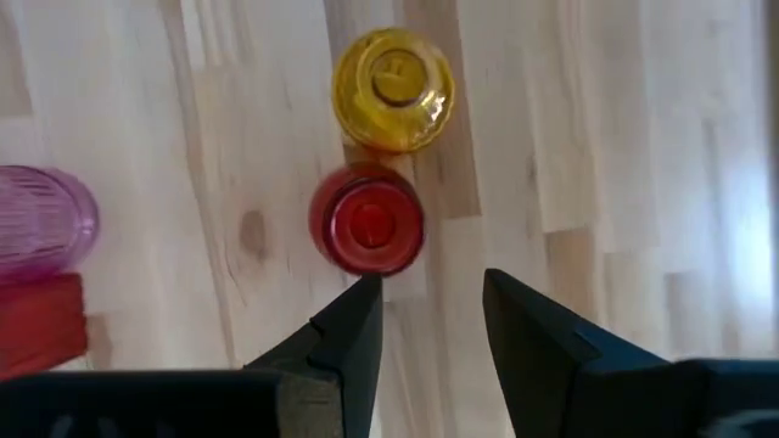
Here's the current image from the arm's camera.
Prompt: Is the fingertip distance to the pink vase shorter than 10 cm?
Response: No.

